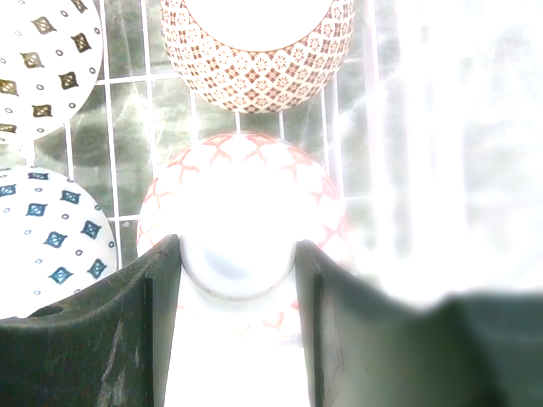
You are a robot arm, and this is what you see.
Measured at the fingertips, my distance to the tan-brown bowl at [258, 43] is 3.7 inches.
